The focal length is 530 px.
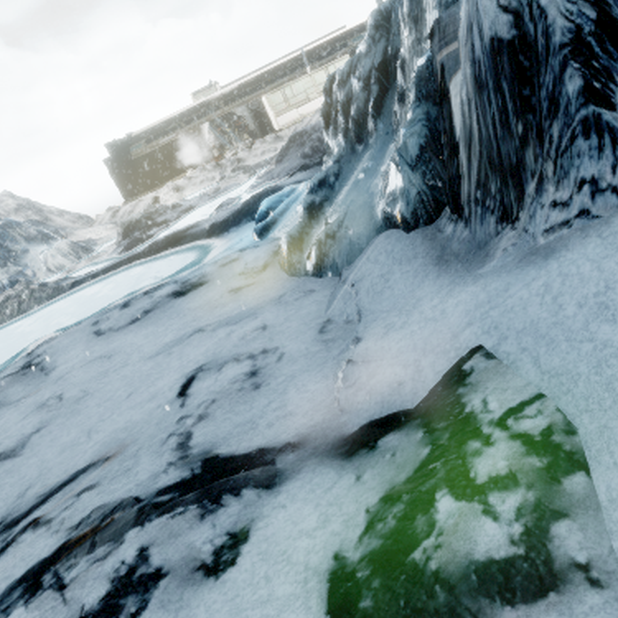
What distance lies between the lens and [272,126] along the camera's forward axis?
4162 centimetres

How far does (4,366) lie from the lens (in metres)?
15.9

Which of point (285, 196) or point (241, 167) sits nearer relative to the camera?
point (285, 196)

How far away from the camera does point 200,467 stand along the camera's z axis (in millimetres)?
5439

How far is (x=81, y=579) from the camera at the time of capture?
4.21m

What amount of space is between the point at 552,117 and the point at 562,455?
3.24 m

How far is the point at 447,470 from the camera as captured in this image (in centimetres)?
355

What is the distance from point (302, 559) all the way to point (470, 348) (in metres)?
2.24

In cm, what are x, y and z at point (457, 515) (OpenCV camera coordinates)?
(92, 127, 323)

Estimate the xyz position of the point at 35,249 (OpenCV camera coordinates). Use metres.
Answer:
(-17.17, -3.72, 33.28)

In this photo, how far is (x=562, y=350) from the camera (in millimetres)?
3839

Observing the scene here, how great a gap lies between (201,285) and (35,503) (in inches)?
271

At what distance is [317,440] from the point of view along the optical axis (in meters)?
5.06

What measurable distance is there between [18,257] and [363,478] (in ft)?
112

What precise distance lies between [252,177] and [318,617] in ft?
97.8

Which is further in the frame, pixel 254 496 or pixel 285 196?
pixel 285 196

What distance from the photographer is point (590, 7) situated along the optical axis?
4718 millimetres

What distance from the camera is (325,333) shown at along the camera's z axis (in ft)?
24.3

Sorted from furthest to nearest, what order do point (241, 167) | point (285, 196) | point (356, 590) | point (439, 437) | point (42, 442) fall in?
1. point (241, 167)
2. point (285, 196)
3. point (42, 442)
4. point (439, 437)
5. point (356, 590)

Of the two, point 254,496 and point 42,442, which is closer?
point 254,496

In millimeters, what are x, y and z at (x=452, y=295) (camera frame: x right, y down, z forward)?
(1586, -144, 5819)

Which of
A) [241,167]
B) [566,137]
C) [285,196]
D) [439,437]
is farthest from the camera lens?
[241,167]

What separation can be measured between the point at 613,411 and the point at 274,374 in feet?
14.3
